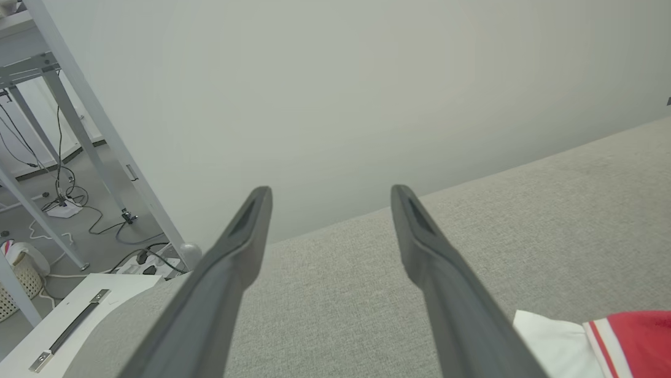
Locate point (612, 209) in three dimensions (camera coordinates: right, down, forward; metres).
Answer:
(0.288, 0.022, 0.315)

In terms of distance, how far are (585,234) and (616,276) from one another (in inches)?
2.04

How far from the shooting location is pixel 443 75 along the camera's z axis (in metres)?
0.52

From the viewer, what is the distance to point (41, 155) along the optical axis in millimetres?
1795

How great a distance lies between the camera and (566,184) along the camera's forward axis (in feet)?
1.21

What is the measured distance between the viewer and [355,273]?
317 millimetres

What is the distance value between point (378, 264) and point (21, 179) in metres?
2.68

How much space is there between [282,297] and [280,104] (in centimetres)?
32.2

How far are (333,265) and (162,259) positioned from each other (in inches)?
30.08

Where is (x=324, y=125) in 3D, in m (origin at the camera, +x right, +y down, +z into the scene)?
(-0.020, -0.114, 0.533)

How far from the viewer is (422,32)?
1.556ft

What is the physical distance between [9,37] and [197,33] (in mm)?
391

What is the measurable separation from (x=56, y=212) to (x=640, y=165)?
2.03 metres

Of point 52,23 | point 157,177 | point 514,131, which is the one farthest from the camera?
point 514,131

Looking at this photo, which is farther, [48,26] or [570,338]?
[48,26]

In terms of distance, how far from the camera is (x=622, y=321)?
21.6cm

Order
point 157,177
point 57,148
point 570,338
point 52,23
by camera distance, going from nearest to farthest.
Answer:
point 570,338 < point 52,23 < point 157,177 < point 57,148

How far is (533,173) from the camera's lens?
409 mm

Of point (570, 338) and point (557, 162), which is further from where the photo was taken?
point (557, 162)

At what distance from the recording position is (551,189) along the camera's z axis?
1.200 ft

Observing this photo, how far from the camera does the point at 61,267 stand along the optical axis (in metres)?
1.02

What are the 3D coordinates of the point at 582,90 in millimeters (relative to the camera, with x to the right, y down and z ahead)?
(474, -188, 573)
